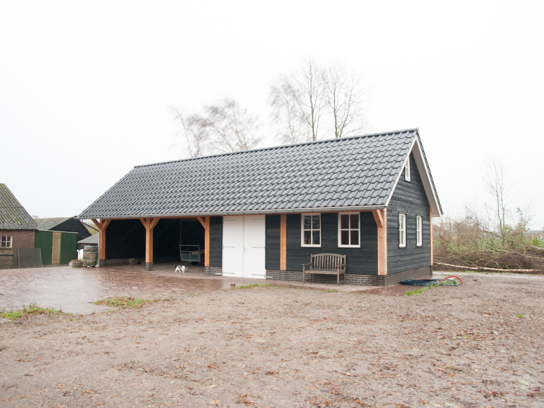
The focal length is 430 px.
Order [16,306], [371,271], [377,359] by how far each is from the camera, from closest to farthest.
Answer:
[377,359], [16,306], [371,271]

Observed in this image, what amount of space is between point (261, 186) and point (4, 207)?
78.4 feet

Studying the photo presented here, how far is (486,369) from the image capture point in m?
5.35

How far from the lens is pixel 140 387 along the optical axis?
483 cm

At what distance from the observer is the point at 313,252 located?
14.5m

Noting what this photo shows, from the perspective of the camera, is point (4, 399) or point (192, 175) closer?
point (4, 399)

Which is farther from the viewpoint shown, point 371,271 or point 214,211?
point 214,211

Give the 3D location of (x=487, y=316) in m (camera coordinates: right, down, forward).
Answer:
(4.42, 2.30, 8.64)

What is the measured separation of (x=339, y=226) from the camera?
1403 centimetres

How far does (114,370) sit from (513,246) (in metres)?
20.7

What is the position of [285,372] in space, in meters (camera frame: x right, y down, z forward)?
(0.17, 2.09, 5.29)

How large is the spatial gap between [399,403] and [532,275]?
59.2 ft

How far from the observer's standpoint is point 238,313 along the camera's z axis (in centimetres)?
904

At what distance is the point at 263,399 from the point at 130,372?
186 centimetres

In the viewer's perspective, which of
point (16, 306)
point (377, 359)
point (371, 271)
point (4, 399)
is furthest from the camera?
point (371, 271)

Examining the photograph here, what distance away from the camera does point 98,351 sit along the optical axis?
244 inches

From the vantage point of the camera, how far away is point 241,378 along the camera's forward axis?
5112 mm

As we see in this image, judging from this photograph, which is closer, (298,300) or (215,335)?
(215,335)

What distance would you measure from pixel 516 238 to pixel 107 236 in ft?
67.2

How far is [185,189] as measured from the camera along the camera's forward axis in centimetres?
1921

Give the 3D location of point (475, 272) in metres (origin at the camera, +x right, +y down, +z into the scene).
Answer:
(10.00, 3.37, 20.75)

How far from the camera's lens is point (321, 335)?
7.15 meters

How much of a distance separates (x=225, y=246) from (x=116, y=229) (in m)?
8.20
